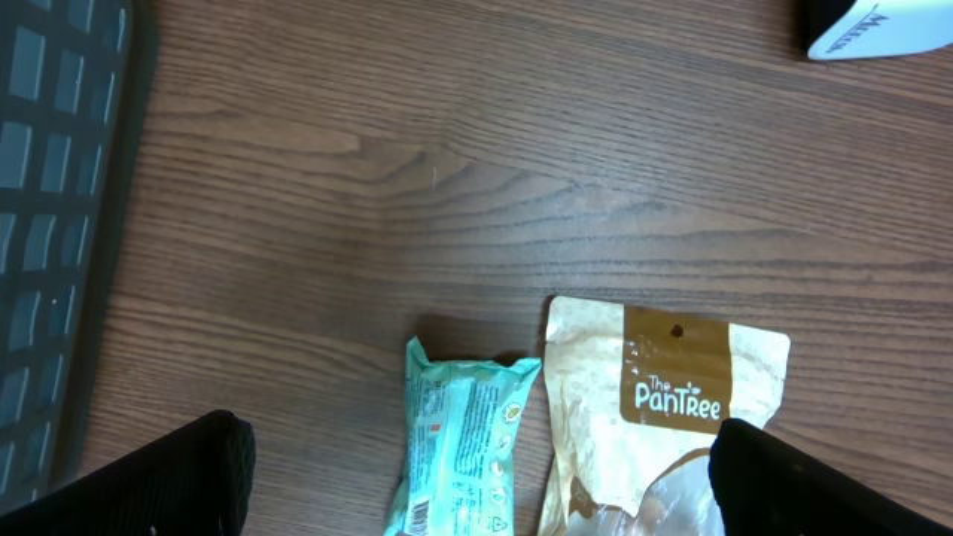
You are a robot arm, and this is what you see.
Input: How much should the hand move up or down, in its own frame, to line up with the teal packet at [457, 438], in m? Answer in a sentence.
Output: It's 0.134 m down in the gripper's frame.
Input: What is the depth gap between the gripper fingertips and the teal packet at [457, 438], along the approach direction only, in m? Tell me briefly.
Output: Still 0.132 m.
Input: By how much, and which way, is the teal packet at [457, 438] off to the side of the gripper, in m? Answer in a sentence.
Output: My estimate is 0.011 m left.
